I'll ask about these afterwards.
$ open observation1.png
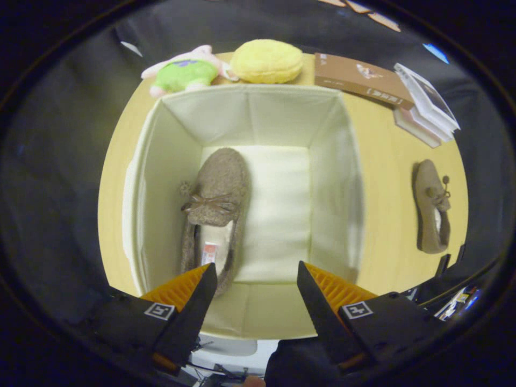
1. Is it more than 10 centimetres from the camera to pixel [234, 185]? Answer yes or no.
Yes
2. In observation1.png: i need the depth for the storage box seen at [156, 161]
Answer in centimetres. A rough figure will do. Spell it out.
Sixteen centimetres
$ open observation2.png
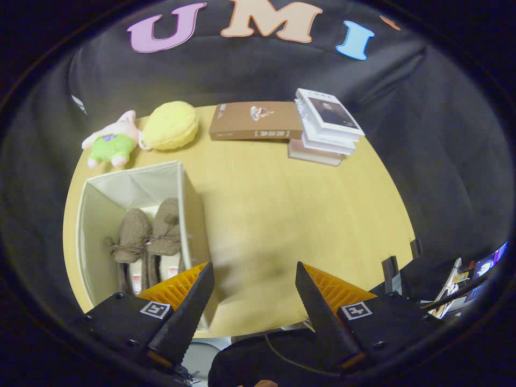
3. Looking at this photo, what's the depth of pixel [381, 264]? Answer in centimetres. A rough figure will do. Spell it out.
Thirty-eight centimetres
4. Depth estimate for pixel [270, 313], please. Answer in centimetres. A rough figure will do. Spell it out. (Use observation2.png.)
Twenty-nine centimetres
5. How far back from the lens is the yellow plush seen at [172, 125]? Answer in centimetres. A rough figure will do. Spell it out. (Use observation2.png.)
Thirty-eight centimetres
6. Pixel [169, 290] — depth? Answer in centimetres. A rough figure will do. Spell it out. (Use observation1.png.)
Nine centimetres
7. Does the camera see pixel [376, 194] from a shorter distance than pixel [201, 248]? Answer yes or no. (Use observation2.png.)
No
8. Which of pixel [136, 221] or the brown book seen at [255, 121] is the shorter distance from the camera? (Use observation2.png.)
Pixel [136, 221]
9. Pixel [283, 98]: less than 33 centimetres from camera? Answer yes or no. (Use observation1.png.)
Yes
